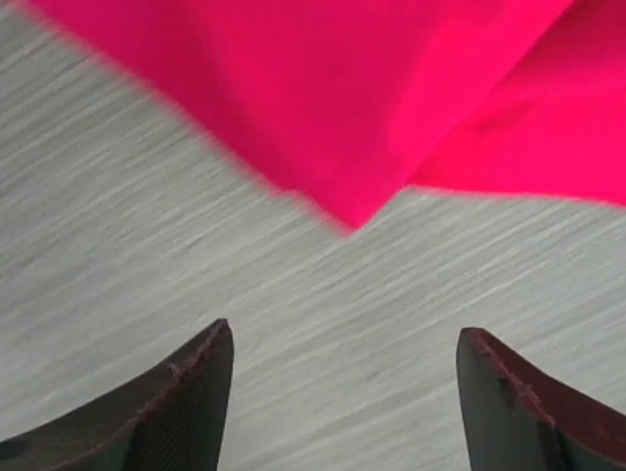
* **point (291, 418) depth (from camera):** 25.9 centimeters
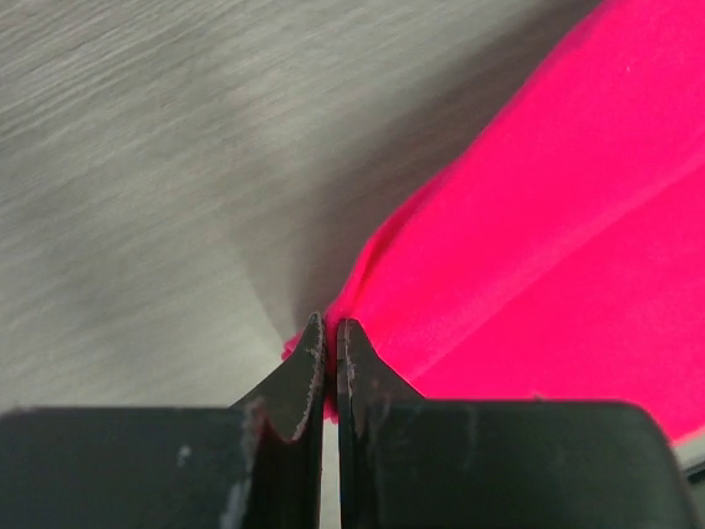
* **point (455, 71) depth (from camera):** 26.7 centimeters
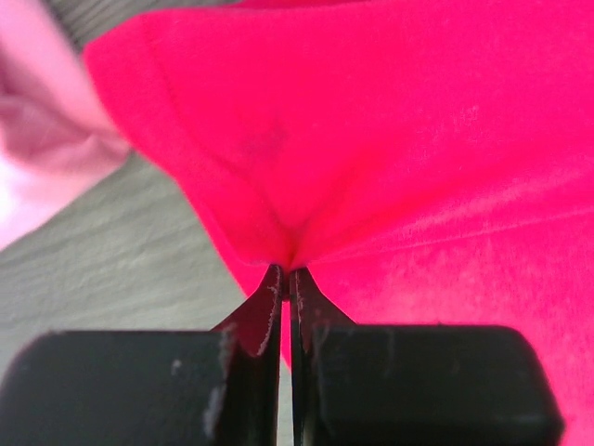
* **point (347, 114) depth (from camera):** 12.6 centimeters
